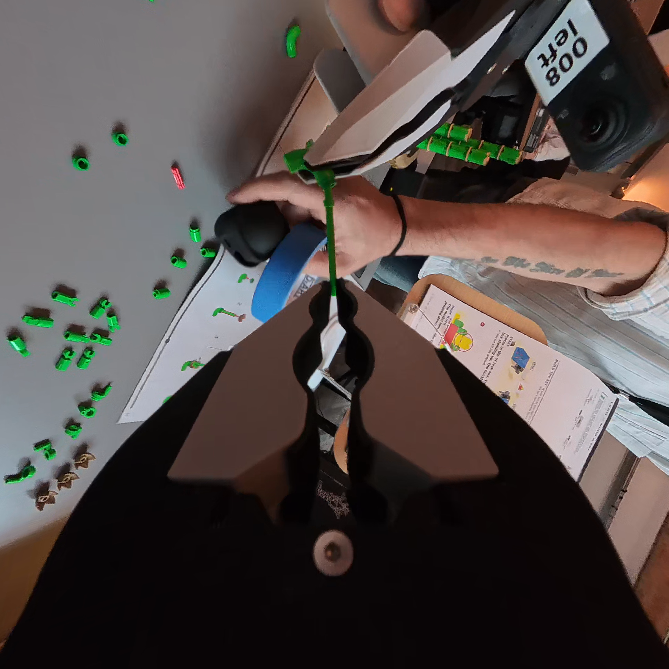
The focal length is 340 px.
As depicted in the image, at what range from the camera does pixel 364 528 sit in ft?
0.182

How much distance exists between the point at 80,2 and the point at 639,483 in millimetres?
5167

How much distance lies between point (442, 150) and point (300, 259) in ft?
0.982

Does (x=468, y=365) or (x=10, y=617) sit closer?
(x=10, y=617)

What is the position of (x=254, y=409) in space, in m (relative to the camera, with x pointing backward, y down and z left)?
(-0.079, 0.017, 0.018)

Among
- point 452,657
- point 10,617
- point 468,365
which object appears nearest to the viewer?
point 452,657

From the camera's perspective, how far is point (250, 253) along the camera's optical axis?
26.1 cm

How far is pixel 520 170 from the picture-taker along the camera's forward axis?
8.404 feet

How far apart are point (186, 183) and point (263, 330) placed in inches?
8.22

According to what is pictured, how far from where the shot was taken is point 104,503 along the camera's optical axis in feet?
0.206

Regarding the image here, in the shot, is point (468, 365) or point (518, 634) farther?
point (468, 365)

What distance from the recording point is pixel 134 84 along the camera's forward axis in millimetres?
194

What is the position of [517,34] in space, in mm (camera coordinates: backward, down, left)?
(-145, -136, -83)

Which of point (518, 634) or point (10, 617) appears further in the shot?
point (10, 617)

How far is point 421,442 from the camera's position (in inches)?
2.83

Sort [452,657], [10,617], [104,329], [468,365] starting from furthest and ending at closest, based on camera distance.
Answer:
[468,365]
[10,617]
[104,329]
[452,657]

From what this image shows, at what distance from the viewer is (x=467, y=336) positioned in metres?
0.526

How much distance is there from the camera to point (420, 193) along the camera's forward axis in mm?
560

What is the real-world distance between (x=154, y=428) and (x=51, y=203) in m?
0.191

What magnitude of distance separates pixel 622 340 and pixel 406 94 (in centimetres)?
58.2

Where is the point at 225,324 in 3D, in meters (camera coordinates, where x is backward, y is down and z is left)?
(-0.372, -0.014, 0.118)

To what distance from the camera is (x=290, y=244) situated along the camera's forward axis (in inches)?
10.28

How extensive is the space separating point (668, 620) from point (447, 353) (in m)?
4.825
